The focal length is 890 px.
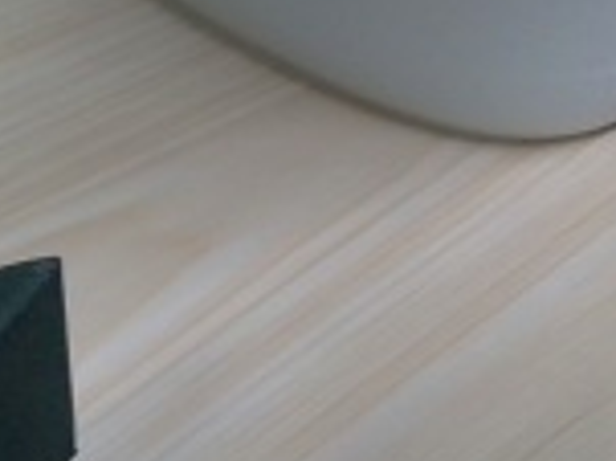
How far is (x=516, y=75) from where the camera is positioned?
0.601ft

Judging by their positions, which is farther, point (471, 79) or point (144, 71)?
point (144, 71)

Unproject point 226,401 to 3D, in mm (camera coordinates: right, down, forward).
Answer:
(-15, 31, 160)

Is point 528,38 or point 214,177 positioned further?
point 214,177

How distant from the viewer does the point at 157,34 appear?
23.1 centimetres

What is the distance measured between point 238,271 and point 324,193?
28 mm

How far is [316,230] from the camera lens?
0.19 meters

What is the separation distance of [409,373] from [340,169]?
5.5 centimetres

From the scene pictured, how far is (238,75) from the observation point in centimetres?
22.0

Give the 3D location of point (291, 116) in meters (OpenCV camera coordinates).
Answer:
(-0.004, -0.027, 0.211)

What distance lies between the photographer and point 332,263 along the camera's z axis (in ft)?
0.59

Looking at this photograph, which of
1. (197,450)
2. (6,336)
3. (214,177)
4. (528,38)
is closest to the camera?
(6,336)

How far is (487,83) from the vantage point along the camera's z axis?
0.611ft

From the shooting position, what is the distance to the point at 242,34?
21.4 centimetres

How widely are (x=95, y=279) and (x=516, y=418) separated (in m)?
0.09

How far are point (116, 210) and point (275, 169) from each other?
3.6 centimetres

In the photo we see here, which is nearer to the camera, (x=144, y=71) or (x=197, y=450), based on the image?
(x=197, y=450)

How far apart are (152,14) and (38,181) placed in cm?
6.4

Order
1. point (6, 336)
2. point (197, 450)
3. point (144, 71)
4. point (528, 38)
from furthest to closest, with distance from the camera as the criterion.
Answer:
point (144, 71), point (528, 38), point (197, 450), point (6, 336)

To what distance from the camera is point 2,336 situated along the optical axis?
80 mm

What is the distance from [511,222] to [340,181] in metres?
0.04

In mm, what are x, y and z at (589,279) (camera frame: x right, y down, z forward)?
(57, 10, 179)

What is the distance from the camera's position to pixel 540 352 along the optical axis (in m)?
0.17
